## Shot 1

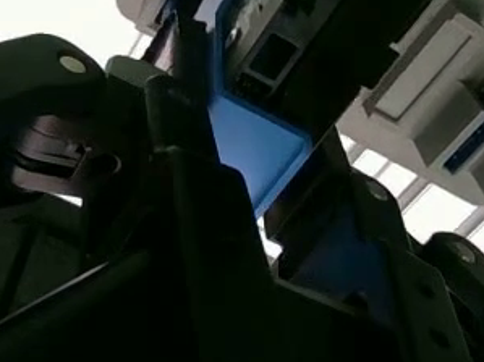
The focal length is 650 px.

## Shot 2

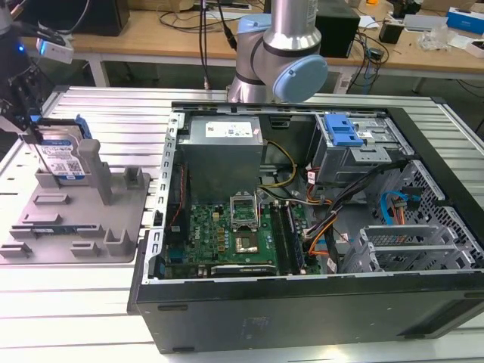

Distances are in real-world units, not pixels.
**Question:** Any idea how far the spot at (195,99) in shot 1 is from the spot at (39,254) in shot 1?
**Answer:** 1315 millimeters

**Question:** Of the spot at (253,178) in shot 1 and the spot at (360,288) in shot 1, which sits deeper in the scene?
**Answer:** The spot at (253,178) in shot 1

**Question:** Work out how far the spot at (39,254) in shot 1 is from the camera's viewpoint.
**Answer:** 1352 millimeters

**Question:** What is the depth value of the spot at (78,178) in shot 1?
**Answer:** 108 millimeters

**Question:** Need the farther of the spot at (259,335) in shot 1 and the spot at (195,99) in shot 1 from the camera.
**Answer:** The spot at (195,99) in shot 1

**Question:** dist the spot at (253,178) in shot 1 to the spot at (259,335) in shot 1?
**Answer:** 55 millimeters

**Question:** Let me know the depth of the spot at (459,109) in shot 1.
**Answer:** 280 millimeters

